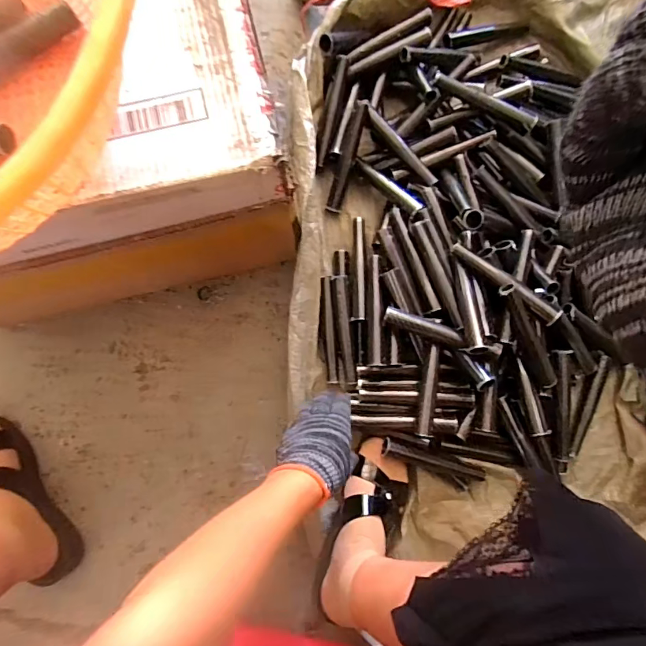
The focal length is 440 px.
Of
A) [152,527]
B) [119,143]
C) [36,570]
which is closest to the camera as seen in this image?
[119,143]

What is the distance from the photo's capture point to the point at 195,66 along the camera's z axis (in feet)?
1.22

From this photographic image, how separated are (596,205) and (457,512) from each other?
581 mm

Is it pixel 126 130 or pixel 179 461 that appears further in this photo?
pixel 179 461

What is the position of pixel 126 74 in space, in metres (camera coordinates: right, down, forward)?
(-0.163, -0.205, 0.367)

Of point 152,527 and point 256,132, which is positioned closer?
point 256,132

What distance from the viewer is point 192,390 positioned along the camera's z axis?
25.14 inches

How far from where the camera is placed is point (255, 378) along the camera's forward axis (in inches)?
25.21

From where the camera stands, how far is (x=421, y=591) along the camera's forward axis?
335mm

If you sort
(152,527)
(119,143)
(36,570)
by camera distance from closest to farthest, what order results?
(119,143) → (36,570) → (152,527)

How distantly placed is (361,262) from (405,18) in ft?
1.18

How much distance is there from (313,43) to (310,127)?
13.4 centimetres

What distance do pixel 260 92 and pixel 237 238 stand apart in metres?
0.30

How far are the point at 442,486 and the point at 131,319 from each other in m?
0.50

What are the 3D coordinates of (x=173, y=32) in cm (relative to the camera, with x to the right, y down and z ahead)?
(-12.7, -24.7, 37.6)

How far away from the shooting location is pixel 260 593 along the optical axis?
59.8cm

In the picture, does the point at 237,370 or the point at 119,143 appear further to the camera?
the point at 237,370

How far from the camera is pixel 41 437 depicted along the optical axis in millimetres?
618

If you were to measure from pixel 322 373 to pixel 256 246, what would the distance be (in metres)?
0.21

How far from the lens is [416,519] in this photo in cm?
60.5

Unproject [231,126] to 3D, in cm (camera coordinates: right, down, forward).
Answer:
(-7.5, -16.3, 36.7)

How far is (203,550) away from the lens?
0.32m

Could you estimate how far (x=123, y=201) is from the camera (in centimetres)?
36.9
